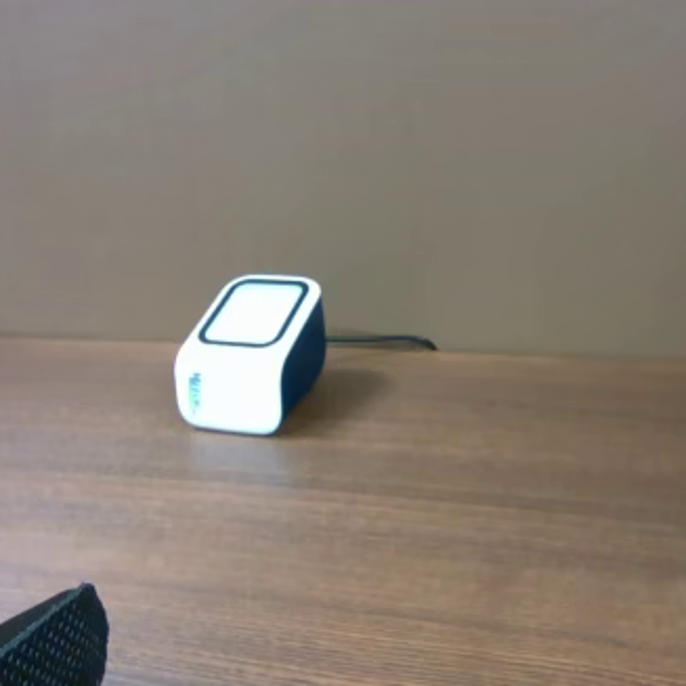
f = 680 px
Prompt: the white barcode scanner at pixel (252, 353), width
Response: 11.1 cm.

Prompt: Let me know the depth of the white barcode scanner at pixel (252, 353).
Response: 50.0 cm.

